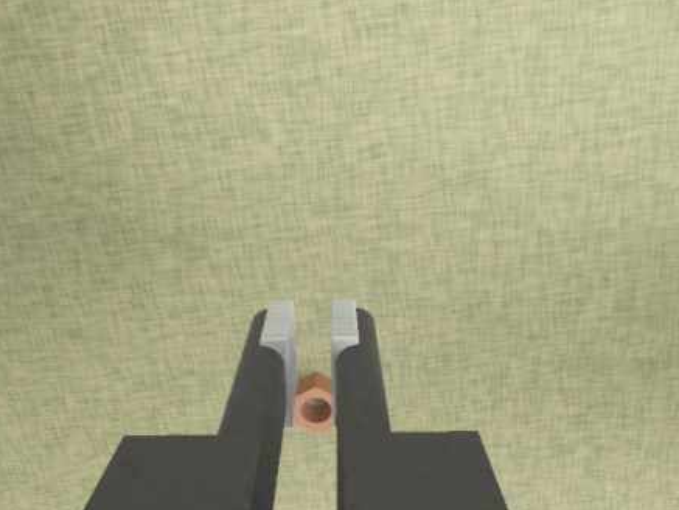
The nut seen at (309, 411) and pixel (535, 36): which of them is farther from the lens? Tell me briefly. -> the nut seen at (309, 411)
If I'm looking through this camera, how far away is pixel (184, 297)? Tell me briefly. -> Somewhere near 25.6cm.
how far away is pixel (530, 235) from the nut seen at (309, 411)
Tell me briefly. -> Somewhere around 14.9cm.
For pixel (323, 78) and pixel (470, 260), whose distance to the camera is larger? Tell me briefly. -> Probably pixel (470, 260).
I'm wondering how far pixel (364, 112) is from pixel (535, 36). Tell me briefly. -> Estimated: 8.0cm.
Give the depth of pixel (16, 184) relative to the camera. Tell me briefly. -> Close to 23.2cm.
37cm: is pixel (364, 112) farther than that from the camera? -> no
How far away from the viewer does pixel (530, 235) sit? Tell me briefly. -> About 24.5cm from the camera.
